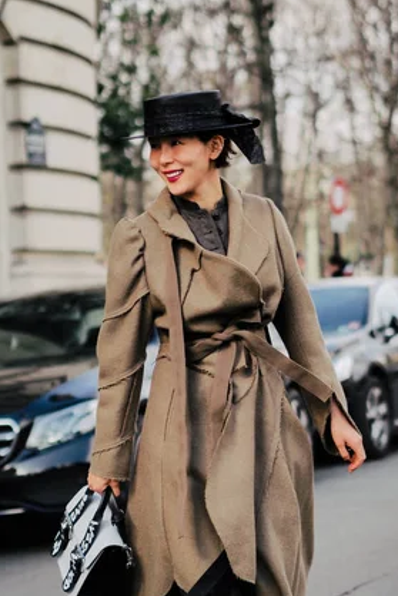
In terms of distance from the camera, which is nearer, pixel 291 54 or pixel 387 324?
pixel 387 324

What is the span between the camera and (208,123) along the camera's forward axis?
390 cm

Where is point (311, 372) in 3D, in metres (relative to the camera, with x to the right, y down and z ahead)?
(0.31, 0.21, 3.99)

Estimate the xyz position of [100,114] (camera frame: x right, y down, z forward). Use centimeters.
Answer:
(-174, -323, 2543)

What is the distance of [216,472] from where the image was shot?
372 centimetres

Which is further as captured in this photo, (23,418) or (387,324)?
(387,324)

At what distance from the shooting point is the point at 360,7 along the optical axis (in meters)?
35.1

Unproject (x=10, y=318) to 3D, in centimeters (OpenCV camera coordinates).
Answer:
(-129, 14, 984)

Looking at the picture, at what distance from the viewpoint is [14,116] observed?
1815 centimetres

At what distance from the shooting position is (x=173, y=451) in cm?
379

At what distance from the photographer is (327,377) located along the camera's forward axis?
13.2ft

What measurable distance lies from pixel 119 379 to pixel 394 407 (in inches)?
347

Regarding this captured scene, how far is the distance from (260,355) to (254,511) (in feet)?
1.44

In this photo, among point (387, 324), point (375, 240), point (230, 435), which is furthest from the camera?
point (375, 240)

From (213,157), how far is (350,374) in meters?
7.83

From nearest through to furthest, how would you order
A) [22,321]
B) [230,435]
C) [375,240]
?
[230,435] → [22,321] → [375,240]

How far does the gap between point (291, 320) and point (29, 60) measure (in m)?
14.6

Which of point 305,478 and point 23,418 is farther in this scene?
point 23,418

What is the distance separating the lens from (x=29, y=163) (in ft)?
59.5

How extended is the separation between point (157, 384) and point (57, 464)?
13.8 ft

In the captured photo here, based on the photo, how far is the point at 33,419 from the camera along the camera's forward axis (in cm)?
806

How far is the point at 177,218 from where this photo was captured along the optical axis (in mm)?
3919

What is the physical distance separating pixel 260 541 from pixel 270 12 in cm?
2232
